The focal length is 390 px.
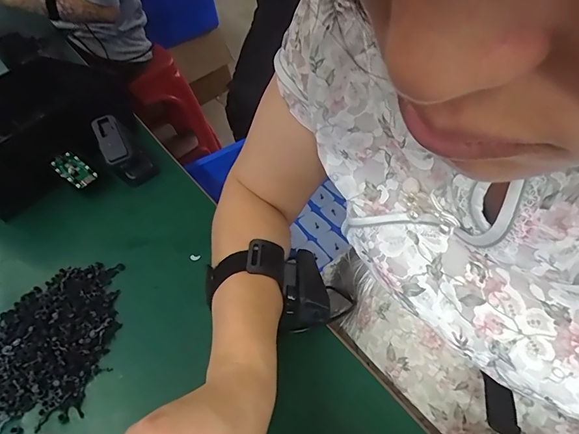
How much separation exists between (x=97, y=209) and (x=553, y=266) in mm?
471

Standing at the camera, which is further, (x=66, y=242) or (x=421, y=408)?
(x=66, y=242)

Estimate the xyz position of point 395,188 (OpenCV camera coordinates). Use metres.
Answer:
(0.071, -0.019, 0.264)

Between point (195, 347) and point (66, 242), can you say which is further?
point (66, 242)

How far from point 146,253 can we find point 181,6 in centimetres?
114.4

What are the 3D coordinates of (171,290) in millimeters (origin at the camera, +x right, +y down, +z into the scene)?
(-120, 75, 399)

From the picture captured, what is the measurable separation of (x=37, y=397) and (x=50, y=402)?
0.044 ft

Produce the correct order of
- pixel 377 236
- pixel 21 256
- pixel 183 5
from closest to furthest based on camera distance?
1. pixel 377 236
2. pixel 21 256
3. pixel 183 5

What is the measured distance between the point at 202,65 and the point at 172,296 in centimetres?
133.3

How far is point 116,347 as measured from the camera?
358 millimetres

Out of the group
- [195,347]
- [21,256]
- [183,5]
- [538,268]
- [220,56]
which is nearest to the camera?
[538,268]

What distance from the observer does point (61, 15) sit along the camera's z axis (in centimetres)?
85.6

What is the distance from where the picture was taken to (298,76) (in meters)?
0.28

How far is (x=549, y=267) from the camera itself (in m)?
0.19

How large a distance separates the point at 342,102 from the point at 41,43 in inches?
32.57

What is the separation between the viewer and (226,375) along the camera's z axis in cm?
24.8

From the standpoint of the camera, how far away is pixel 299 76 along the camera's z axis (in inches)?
11.01

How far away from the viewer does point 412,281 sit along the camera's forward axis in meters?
0.26

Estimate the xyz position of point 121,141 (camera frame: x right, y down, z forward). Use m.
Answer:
(-0.210, -0.094, 0.491)

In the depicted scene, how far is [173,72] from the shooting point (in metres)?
1.25

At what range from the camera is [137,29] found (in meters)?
1.06

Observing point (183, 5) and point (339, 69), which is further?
point (183, 5)

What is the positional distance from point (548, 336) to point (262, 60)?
808mm
